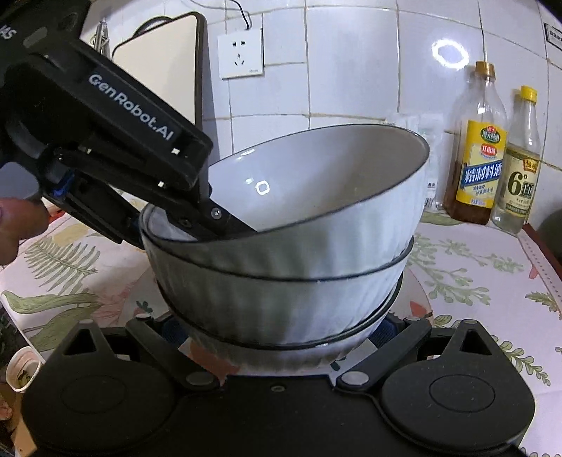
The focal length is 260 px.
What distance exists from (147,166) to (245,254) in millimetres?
51

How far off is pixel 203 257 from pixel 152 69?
0.56 m

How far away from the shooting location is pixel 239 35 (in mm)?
352

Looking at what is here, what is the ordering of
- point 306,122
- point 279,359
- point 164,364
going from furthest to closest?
point 306,122, point 279,359, point 164,364

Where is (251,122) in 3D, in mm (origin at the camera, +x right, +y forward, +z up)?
(-46, 446, 224)

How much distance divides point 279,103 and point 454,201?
1.098 feet

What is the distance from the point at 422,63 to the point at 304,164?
35.1cm

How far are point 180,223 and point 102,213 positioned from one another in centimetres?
6.0

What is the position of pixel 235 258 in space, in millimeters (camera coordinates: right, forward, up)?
(-10, 64, -4)

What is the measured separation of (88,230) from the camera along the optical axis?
36.2cm

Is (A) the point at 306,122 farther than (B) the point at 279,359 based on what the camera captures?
Yes

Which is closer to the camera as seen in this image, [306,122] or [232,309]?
[232,309]

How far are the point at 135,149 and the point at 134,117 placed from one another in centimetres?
1.1

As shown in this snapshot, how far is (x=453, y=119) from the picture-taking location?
0.32 m

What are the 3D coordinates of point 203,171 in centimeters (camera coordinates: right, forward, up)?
(-2.7, 9.1, 2.7)

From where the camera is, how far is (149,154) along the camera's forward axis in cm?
7.5

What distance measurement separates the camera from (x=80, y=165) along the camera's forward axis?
7.9 centimetres

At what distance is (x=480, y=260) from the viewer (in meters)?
0.25

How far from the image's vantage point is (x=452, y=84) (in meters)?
0.29

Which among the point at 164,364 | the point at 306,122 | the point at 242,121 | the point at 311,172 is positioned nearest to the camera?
the point at 164,364

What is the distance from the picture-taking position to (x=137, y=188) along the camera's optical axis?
9.0 cm

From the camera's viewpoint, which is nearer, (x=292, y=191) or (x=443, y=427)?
(x=443, y=427)

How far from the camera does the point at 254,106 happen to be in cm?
42.7
